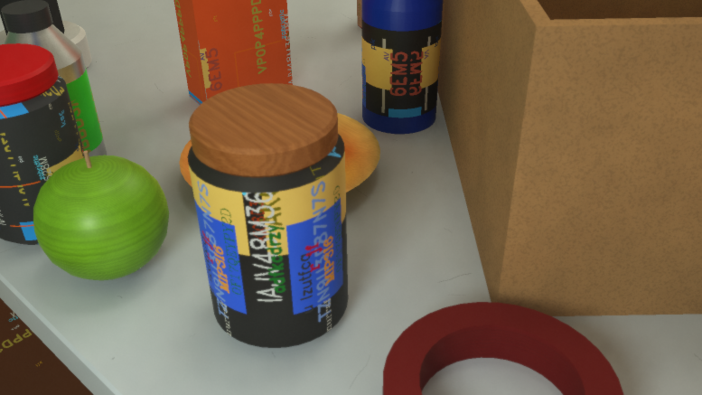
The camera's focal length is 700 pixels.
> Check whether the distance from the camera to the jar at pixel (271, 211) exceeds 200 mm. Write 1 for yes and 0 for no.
1
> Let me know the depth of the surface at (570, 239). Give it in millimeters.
366 mm, roughly.
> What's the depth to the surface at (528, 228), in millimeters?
It's about 361 mm away.
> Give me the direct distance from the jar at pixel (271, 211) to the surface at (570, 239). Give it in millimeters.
It comes to 158 mm.
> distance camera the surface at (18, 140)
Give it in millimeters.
I'd estimate 411 mm.
